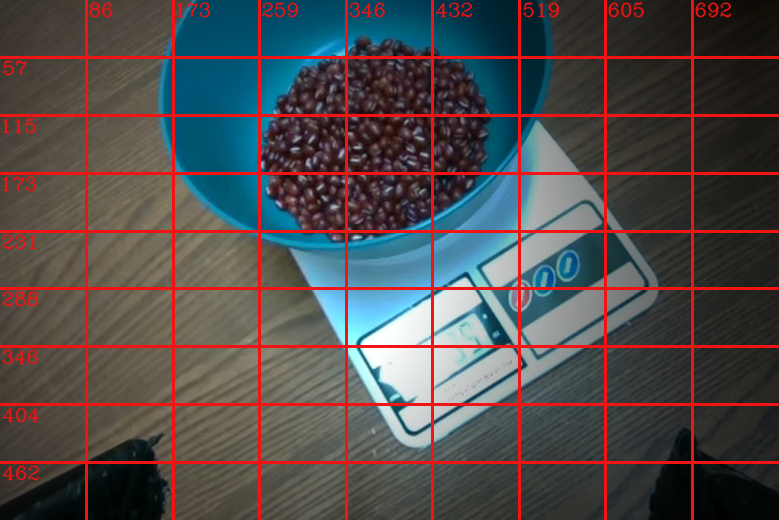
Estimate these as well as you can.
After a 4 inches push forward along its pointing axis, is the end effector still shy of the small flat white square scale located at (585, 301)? Yes
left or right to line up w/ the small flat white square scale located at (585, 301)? Hmm, right.
